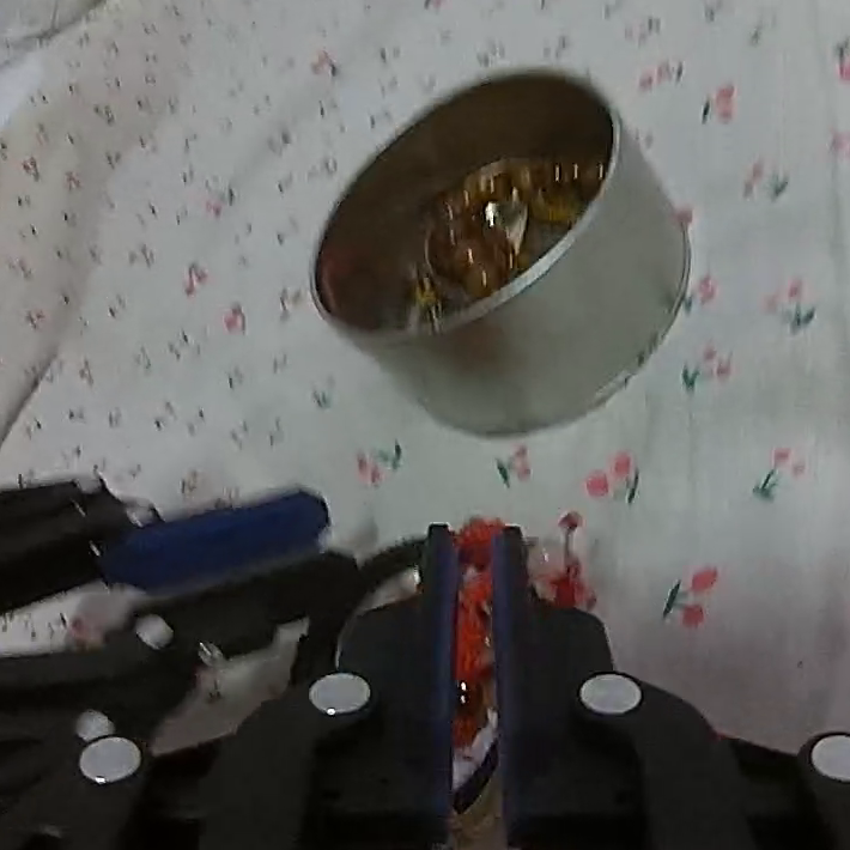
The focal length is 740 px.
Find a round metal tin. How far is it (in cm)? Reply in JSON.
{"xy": [569, 337], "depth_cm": 17.7}
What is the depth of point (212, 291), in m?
0.343
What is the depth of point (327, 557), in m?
0.165
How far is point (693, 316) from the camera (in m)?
0.184
